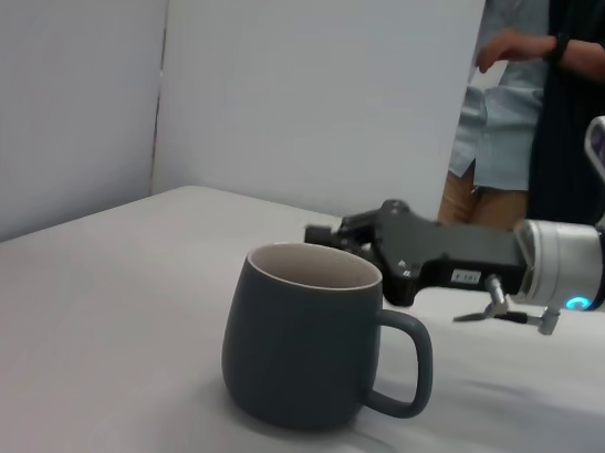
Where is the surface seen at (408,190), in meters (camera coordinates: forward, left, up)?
(0.881, -0.138, 0.047)

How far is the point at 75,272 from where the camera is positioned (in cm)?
57.0

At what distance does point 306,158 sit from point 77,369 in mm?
535

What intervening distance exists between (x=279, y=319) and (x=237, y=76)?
0.583 meters

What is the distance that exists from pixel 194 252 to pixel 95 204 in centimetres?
20.5

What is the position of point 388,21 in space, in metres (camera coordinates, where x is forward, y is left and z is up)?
(0.836, -0.107, 0.255)

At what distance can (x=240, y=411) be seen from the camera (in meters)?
0.400

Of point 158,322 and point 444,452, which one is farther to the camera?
point 158,322

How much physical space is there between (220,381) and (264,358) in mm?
65

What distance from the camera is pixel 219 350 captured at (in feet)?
1.542

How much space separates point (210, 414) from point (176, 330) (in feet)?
0.367

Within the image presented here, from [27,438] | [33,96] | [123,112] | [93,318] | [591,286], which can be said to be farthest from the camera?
[123,112]

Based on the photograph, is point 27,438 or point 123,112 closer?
point 27,438

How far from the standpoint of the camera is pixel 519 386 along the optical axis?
488 millimetres

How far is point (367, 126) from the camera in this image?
34.34 inches

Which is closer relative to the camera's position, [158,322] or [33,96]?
[158,322]

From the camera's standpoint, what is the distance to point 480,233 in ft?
1.479

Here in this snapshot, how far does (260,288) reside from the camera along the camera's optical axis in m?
0.377

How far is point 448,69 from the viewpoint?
2.741 feet

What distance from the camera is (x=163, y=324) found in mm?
497

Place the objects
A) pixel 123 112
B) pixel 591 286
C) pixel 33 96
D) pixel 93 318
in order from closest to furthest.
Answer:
pixel 591 286
pixel 93 318
pixel 33 96
pixel 123 112

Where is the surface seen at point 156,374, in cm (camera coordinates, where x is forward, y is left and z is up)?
(42.6, 9.2, -9.3)

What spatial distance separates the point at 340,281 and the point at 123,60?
1.627 feet
